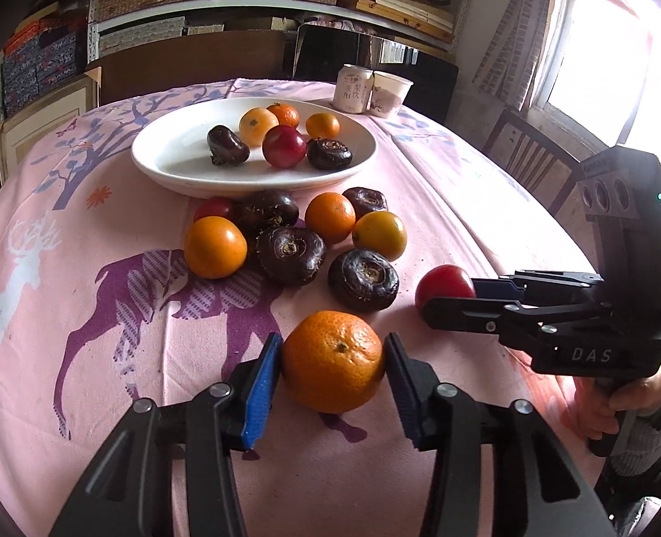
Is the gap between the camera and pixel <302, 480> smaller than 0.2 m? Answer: Yes.
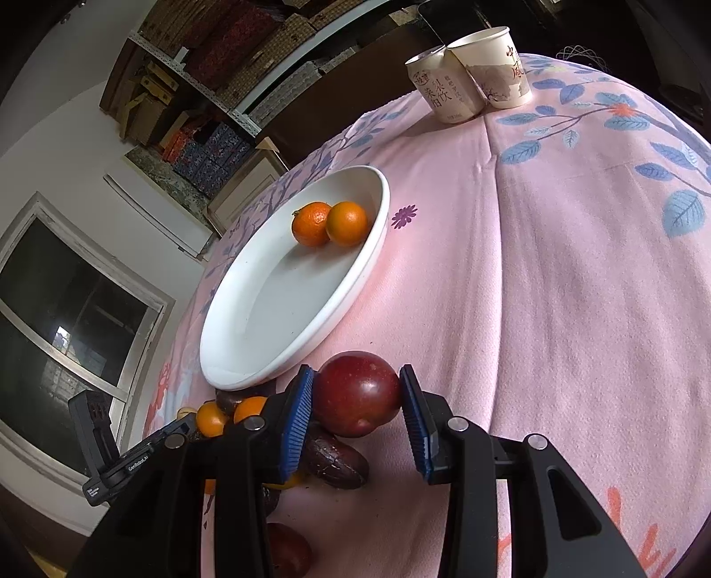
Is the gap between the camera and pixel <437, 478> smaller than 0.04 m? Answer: No.
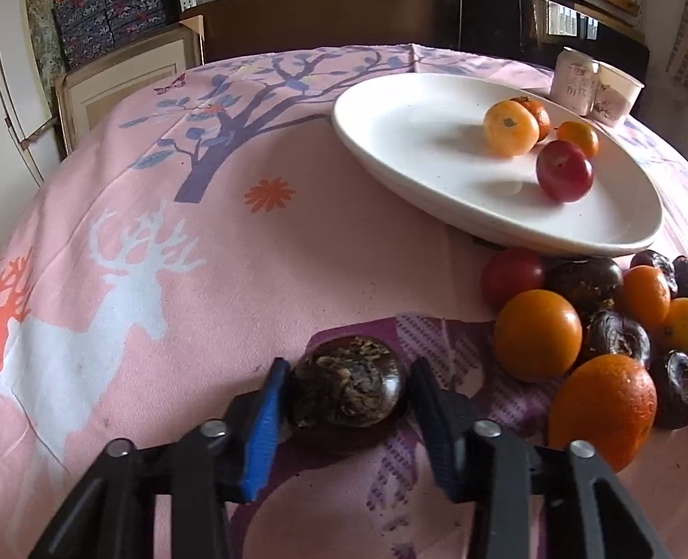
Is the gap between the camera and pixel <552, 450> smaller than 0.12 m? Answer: Yes.
